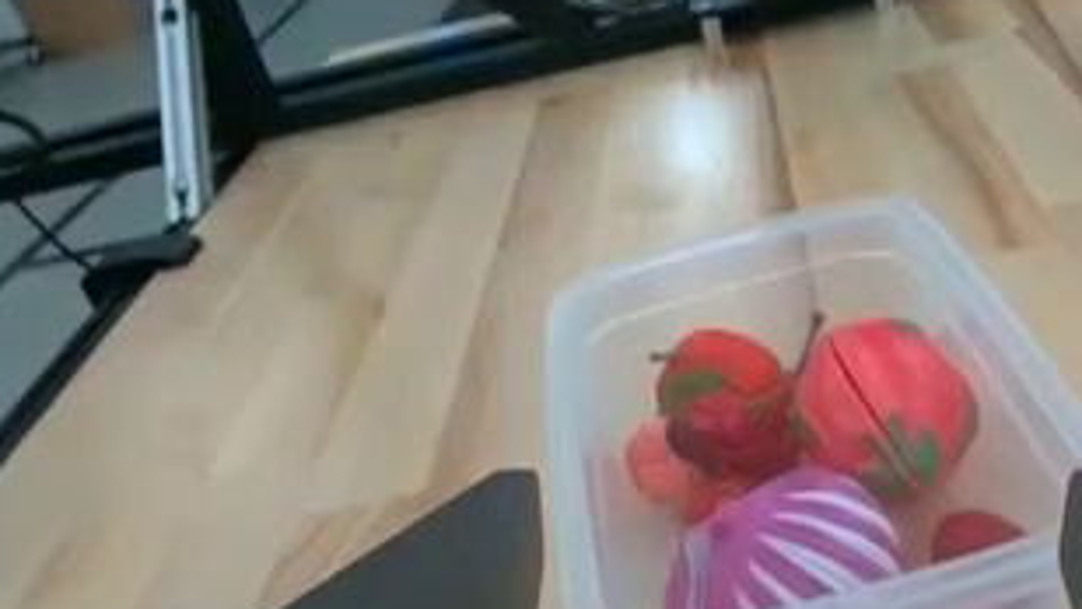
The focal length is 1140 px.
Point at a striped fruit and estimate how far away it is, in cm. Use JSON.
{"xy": [880, 397], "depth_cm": 29.0}
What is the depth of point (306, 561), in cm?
35.8
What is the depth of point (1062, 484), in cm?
25.9
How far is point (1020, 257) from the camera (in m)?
0.416
